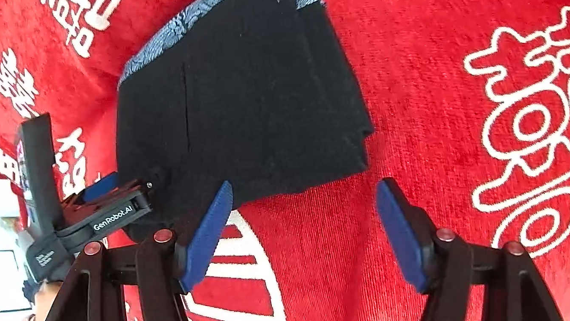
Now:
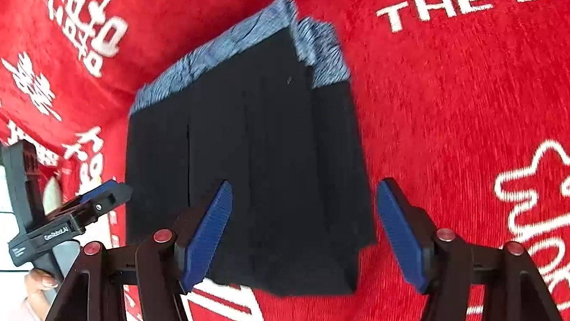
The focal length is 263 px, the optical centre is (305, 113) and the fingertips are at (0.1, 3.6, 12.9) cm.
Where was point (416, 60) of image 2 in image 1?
out of view
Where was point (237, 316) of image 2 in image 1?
[242, 272]
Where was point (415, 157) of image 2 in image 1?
[390, 55]
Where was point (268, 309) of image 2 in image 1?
[274, 249]
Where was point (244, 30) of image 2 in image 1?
out of view
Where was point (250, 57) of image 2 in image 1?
out of view
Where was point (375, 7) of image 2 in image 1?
out of view
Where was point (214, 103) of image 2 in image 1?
[210, 38]
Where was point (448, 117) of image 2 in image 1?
[411, 21]
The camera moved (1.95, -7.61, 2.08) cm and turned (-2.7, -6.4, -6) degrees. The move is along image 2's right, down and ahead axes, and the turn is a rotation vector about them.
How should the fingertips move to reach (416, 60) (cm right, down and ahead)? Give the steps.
In image 1: out of view, so can't triangulate
Estimated depth: about 18.0 cm
Right of the camera: about 8.3 cm
Down from the camera: about -4.0 cm
Offset = (right, down, depth) - fingertips = (8.3, -4.0, 18.0) - (0.1, 3.6, 12.9) = (8.2, -7.6, 5.1) cm
Would closing now pinch that exact spot? no
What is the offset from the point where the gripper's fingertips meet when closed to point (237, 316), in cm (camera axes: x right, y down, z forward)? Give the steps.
In image 1: (242, 272)
Lens distortion: too large to triangulate
Estimated depth: about 21.0 cm
Right of the camera: about -7.2 cm
Down from the camera: about 21.5 cm
Offset = (right, down, depth) - fingertips = (-7.2, 21.5, 21.0) - (0.1, 3.6, 12.9) = (-7.3, 17.9, 8.1) cm
Would closing now pinch that exact spot? no
